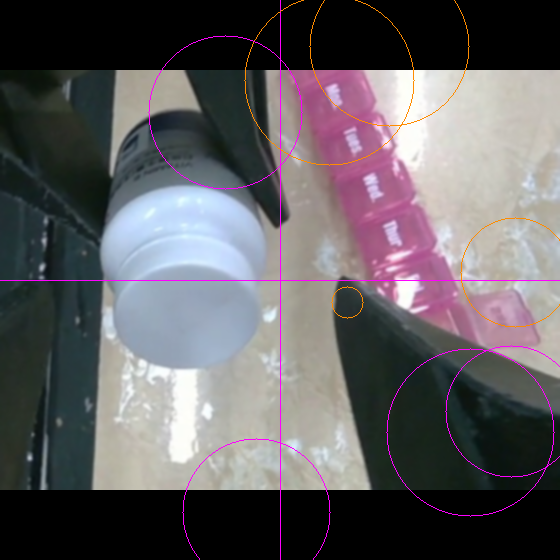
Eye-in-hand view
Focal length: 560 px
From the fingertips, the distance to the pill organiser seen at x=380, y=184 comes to 19.5 cm.
